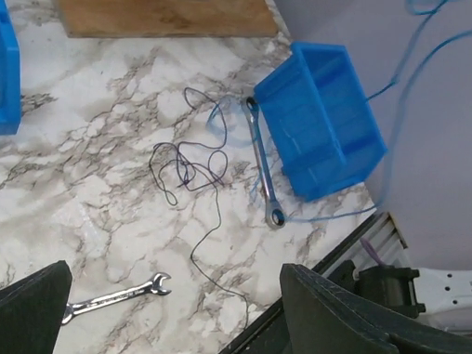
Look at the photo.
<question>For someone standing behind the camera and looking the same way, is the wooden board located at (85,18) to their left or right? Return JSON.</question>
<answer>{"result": "left"}</answer>
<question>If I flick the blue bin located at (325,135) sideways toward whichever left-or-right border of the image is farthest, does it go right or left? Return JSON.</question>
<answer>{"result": "left"}</answer>
